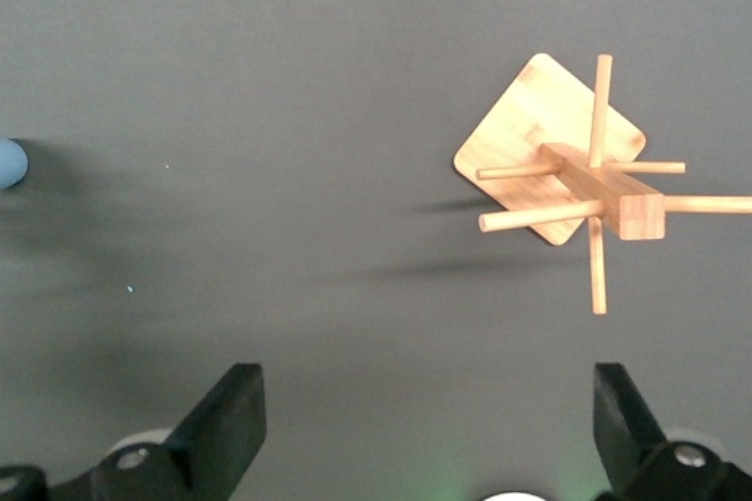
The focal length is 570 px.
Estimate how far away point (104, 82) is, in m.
0.632
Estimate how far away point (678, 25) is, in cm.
61.7
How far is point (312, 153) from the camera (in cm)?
64.0
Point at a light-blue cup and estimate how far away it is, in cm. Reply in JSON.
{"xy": [6, 159], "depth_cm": 60.5}
